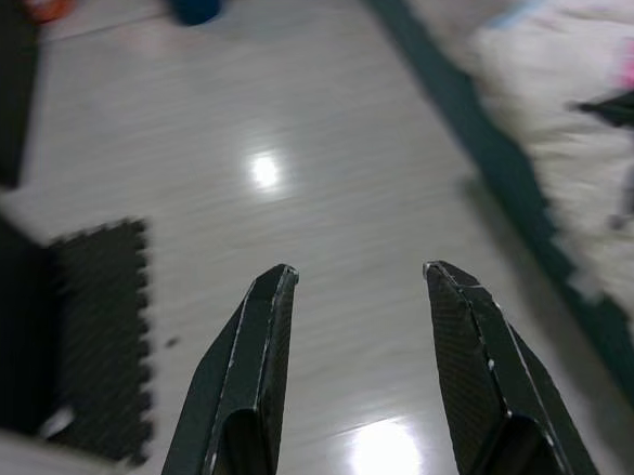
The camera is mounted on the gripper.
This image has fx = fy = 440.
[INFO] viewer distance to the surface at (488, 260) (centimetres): 92.3
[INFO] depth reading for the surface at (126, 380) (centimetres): 90.1
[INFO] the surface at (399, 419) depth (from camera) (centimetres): 79.3
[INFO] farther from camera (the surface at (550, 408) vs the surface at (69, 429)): surface at (69, 429)
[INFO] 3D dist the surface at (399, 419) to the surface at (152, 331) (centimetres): 53.1
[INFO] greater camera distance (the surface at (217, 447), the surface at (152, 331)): surface at (152, 331)
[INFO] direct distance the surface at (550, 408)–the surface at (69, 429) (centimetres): 99.1
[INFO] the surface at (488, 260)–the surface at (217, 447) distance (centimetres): 93.5
